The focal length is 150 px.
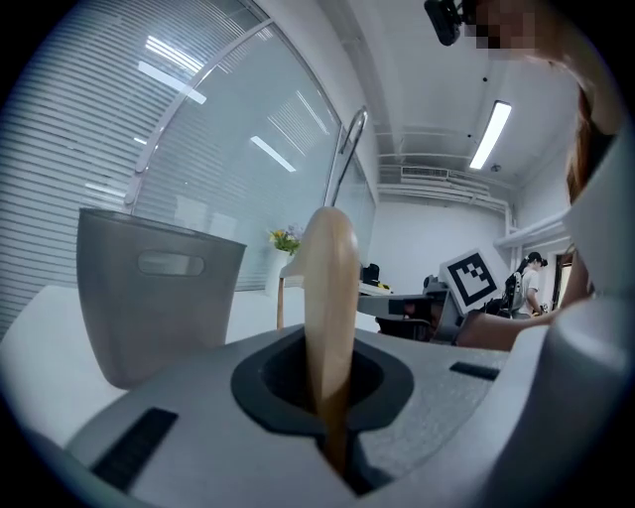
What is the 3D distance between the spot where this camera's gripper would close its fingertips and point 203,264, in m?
0.175

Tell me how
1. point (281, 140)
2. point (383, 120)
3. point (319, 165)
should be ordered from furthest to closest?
1. point (383, 120)
2. point (319, 165)
3. point (281, 140)

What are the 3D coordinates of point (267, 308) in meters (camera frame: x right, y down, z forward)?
(-0.197, 0.232, 0.555)

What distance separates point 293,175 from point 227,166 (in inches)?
16.30

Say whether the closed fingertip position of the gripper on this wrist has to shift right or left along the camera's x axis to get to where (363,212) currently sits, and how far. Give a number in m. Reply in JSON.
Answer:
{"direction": "right", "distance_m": 0.751}

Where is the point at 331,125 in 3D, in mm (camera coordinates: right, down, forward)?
(132, -1113, 1107)

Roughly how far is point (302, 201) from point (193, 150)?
673 millimetres

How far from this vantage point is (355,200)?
6.243 ft

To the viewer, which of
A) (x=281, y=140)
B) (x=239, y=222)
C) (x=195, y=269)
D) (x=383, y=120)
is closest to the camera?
(x=195, y=269)

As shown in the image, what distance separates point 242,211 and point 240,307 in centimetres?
40.4

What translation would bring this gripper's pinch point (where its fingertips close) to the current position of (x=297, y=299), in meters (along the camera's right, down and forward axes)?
(-0.113, 0.208, 0.653)

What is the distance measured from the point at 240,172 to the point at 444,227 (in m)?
3.751

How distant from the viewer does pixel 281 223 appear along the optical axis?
0.839m

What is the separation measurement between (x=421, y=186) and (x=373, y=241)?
5.057 feet

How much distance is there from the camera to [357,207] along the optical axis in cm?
202.1

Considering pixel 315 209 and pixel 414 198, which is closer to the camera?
pixel 315 209

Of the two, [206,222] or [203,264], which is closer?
[203,264]

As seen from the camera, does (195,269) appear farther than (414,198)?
No

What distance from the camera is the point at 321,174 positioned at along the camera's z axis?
3.641 ft

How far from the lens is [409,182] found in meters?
2.590

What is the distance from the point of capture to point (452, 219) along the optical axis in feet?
8.514

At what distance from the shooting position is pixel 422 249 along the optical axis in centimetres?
278.9

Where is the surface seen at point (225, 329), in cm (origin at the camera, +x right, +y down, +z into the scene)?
(-16.0, 14.1, 22.0)

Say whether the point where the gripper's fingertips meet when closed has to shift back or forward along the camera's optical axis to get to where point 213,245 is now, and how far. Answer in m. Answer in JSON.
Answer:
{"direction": "forward", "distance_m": 0.071}

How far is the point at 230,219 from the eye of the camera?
576mm

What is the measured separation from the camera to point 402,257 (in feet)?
9.579

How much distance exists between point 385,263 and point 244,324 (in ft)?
10.272
